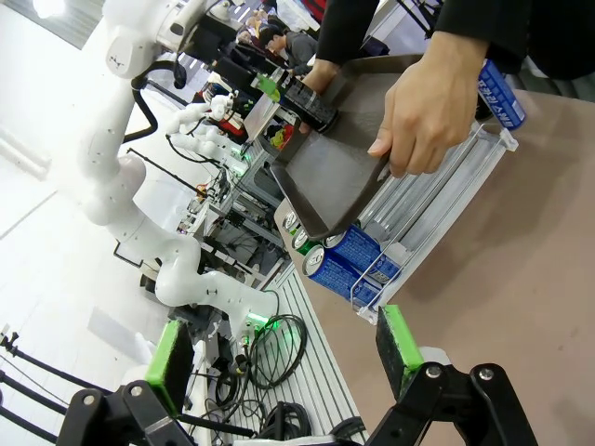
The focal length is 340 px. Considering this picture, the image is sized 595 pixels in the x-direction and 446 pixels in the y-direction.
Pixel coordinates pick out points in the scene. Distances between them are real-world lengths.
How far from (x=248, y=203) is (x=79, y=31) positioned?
3056mm

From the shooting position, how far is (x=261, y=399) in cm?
89.4

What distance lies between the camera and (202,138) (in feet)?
8.728

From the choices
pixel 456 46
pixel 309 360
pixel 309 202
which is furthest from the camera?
pixel 309 360

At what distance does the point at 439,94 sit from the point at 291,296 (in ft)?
2.787

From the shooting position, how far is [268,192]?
285.5cm

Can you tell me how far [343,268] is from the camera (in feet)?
1.606

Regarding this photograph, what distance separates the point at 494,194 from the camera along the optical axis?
45.0 centimetres

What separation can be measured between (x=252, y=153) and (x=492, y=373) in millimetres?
2855

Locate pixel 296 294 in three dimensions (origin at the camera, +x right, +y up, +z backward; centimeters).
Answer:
(-0.5, -19.7, -105.5)

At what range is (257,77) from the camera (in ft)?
1.627

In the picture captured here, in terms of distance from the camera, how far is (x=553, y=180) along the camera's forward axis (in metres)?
0.364

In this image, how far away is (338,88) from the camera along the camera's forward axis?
2.152ft

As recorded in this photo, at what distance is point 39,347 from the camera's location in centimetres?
201.6

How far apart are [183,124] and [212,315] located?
221.2cm

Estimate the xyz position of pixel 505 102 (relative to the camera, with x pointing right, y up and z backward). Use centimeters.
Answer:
(32.5, 20.2, -43.3)

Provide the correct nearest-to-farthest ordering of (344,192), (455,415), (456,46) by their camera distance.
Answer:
(455,415), (456,46), (344,192)

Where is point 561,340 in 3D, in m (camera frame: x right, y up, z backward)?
(0.282, -0.116, -0.268)

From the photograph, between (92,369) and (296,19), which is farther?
(296,19)

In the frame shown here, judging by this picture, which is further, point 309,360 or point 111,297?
point 111,297

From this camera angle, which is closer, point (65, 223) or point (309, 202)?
point (309, 202)

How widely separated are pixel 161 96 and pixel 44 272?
2827 millimetres

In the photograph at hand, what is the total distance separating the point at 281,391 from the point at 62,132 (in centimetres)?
418.9
